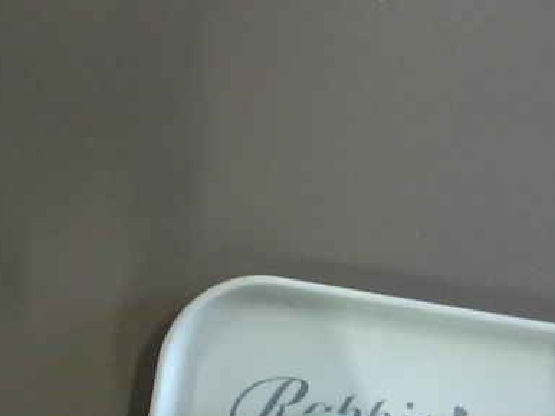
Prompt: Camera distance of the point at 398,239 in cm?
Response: 25.1 cm

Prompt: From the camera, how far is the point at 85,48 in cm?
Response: 22.5 cm

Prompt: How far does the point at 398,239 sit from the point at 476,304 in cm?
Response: 3.9 cm

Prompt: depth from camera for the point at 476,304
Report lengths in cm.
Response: 25.8 cm

